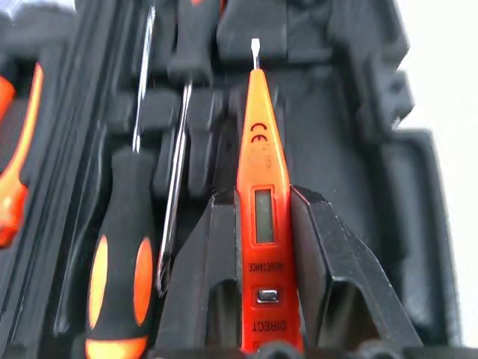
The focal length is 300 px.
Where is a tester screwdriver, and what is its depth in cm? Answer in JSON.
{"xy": [259, 180], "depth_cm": 9.1}
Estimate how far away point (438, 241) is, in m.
0.092
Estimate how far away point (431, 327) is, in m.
0.086
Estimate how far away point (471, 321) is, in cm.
10.2
